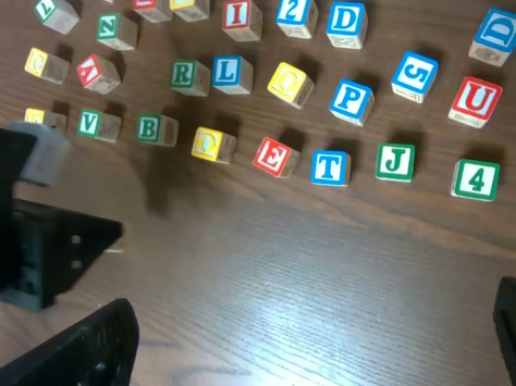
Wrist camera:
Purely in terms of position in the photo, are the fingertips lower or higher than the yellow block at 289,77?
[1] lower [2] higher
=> [1] lower
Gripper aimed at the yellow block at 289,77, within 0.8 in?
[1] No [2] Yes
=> [1] No
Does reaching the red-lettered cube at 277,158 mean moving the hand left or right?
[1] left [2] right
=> [1] left
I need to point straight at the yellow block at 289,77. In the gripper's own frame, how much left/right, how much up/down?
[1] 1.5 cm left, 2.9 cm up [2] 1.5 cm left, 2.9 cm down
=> [1] 1.5 cm left, 2.9 cm up
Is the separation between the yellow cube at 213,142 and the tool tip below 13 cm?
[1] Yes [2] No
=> [2] No
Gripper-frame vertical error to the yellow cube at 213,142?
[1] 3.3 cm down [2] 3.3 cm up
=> [1] 3.3 cm down
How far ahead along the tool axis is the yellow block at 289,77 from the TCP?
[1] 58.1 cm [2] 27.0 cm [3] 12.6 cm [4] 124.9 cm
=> [2] 27.0 cm
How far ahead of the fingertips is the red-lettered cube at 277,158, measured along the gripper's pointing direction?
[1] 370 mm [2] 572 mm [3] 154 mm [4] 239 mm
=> [4] 239 mm
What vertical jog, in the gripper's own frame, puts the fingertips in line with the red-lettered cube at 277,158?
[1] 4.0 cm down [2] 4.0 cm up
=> [1] 4.0 cm down
